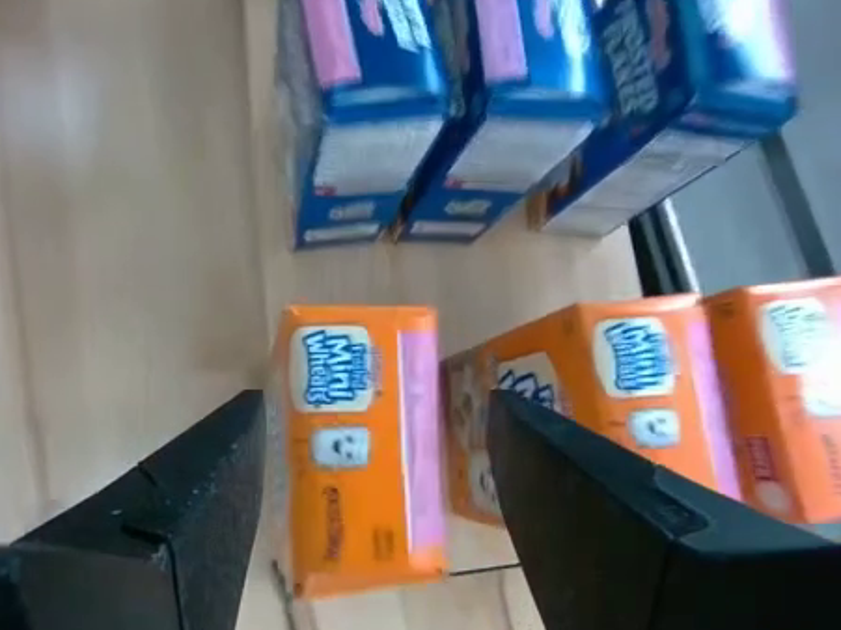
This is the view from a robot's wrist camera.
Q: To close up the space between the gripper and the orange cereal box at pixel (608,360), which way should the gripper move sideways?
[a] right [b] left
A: a
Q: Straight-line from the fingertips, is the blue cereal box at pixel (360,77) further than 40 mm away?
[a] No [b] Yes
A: b
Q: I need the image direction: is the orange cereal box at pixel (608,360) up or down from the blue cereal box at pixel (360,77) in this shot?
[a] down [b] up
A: a
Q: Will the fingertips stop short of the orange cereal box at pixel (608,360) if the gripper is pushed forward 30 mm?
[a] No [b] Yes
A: b
